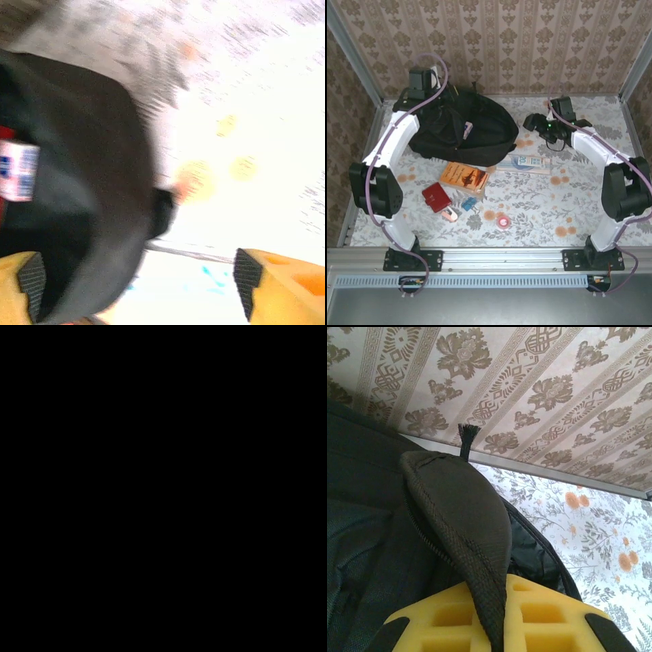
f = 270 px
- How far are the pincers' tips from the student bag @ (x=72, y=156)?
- 9.2 cm
